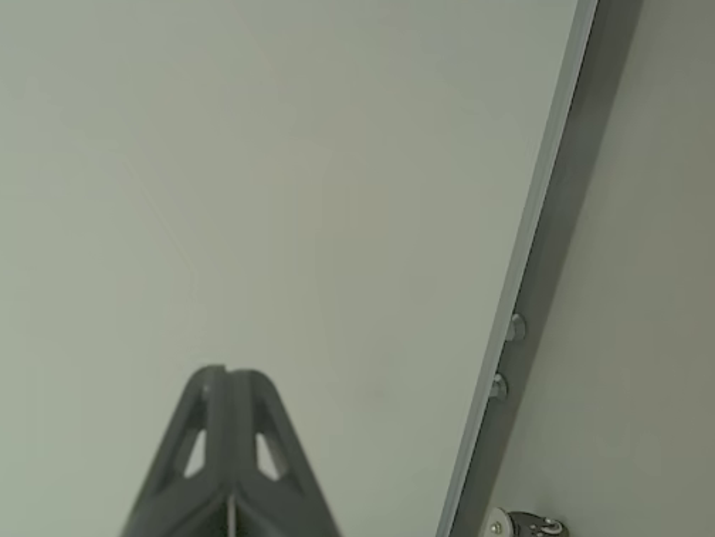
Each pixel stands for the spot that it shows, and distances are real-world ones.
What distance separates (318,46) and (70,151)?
0.819ft

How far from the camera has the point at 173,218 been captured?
0.689m

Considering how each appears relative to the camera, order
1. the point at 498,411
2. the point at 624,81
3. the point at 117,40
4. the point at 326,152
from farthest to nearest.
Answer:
the point at 498,411
the point at 624,81
the point at 326,152
the point at 117,40

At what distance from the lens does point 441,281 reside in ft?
2.657

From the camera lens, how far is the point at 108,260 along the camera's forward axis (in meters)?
0.685

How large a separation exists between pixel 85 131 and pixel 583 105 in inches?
21.27

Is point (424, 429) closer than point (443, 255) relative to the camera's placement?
No

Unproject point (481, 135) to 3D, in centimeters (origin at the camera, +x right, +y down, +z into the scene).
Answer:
(11.9, -13.0, 74.7)

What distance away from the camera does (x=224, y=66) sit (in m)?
0.644

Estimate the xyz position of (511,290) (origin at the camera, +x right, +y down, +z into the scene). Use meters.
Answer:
(0.169, 0.027, 0.840)

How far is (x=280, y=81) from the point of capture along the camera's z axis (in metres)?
0.664

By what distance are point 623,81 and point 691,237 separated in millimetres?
186

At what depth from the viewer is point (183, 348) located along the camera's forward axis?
0.754 meters

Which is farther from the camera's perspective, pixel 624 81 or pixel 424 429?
pixel 424 429

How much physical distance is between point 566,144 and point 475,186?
0.527ft

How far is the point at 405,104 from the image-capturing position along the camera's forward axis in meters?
0.710

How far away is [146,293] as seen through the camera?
2.340ft

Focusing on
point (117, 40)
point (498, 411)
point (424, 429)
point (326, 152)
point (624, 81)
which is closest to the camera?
point (117, 40)

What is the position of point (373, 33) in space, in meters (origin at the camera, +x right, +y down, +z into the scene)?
(0.012, -0.213, 0.672)

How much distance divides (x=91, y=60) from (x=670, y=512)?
0.677 m

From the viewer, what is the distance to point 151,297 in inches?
28.18

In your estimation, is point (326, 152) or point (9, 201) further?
point (326, 152)

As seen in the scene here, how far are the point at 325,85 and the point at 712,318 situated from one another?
1.297 feet
